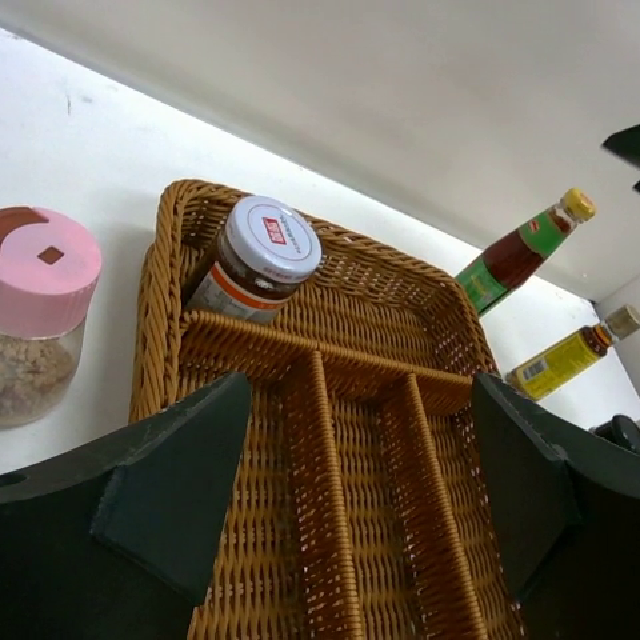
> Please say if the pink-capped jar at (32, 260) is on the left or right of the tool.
Left.
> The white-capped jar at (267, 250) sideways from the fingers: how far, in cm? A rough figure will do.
Left 6cm.
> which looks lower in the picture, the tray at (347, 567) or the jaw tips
The tray at (347, 567).
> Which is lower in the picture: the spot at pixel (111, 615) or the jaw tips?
The spot at pixel (111, 615).
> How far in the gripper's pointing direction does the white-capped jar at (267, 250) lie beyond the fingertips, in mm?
145mm.
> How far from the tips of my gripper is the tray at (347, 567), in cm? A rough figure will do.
16cm.
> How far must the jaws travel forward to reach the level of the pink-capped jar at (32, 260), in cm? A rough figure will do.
7cm.
